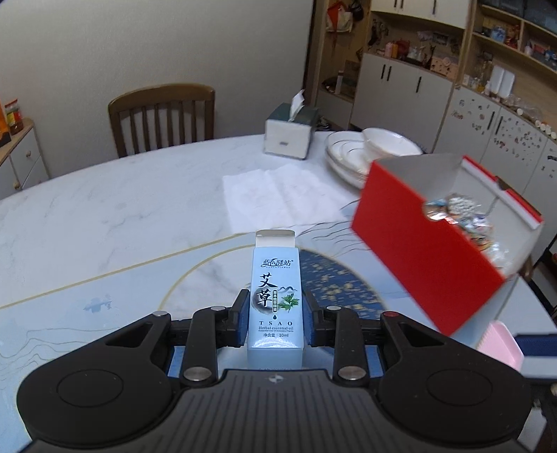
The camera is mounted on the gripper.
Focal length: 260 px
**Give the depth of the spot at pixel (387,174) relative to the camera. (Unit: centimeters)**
27.8 cm.

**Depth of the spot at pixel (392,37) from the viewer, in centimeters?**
196.7 cm.

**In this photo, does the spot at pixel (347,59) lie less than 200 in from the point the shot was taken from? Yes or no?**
Yes.

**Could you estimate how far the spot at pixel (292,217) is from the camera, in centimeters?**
36.2 cm.

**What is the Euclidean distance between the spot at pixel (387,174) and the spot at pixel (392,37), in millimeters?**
2706 mm.

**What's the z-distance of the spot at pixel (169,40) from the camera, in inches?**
30.9 in.

